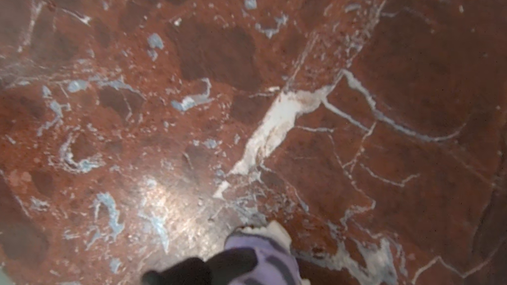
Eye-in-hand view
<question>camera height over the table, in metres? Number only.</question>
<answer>0.120</answer>
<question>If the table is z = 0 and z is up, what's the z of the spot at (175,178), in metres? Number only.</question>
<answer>0.000</answer>
